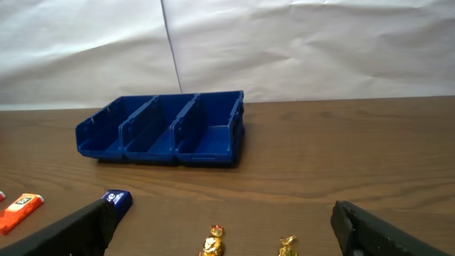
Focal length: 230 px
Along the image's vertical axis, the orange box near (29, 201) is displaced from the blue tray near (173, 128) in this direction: down.
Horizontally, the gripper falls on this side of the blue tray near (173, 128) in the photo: right
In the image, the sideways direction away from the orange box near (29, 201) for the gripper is right.
